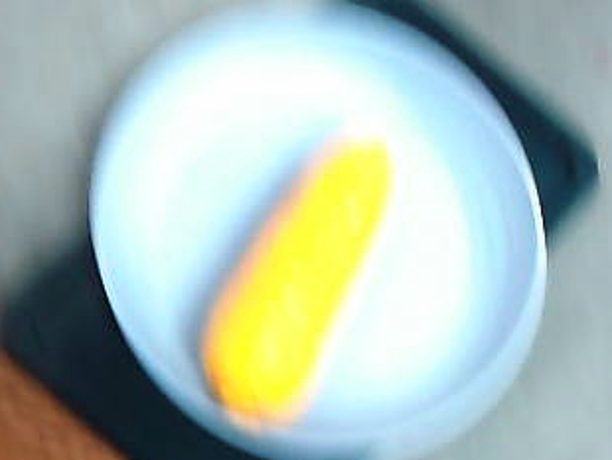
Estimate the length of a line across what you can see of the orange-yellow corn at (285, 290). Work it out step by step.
Real size ≈ 13.5 cm
Edge pixels: (236, 414), (345, 142)
Size in pixels = √((345 − 236)² + (414 − 142)²) = 293 px
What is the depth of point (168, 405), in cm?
38.8
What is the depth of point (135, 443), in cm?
38.0
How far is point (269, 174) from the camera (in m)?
0.430
